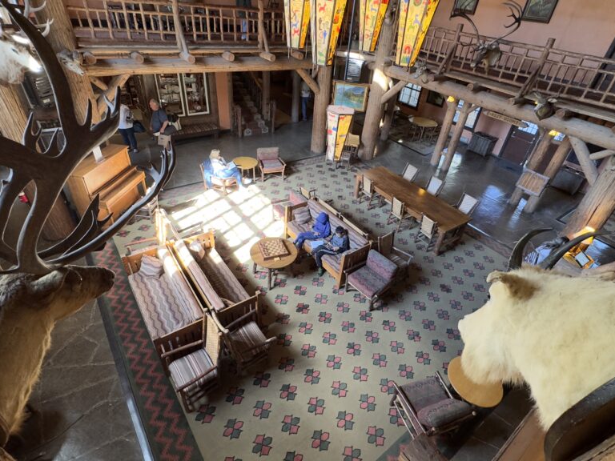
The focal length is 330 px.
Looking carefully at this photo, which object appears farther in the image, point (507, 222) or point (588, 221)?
point (507, 222)

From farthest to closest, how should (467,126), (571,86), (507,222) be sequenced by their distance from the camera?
(467,126) → (507,222) → (571,86)

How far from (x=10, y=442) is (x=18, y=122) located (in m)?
4.96

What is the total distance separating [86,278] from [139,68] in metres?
6.81

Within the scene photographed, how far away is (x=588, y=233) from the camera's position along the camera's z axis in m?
2.04

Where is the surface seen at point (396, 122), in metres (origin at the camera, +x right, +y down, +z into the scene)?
(3.99, -4.83, 14.77)

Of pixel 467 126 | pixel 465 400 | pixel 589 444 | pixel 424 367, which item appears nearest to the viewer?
pixel 589 444

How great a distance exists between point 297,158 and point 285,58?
3006mm

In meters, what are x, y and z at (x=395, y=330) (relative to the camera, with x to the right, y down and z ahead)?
(1.59, 1.79, 5.95)

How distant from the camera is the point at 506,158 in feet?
38.9

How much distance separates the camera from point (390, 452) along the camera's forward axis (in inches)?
173

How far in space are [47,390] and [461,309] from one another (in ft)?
22.4

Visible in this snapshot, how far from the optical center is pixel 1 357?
145 cm

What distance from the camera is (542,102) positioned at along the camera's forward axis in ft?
20.7

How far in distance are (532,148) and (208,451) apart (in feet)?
41.1

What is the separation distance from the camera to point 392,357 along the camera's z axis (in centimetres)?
551

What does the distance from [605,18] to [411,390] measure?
10.2m

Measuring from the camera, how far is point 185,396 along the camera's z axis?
4.49m

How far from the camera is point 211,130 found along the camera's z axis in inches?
470

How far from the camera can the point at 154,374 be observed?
5060 mm

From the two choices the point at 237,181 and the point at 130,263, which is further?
the point at 237,181

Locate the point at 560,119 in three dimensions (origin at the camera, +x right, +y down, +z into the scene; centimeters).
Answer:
(505, -221, 650)
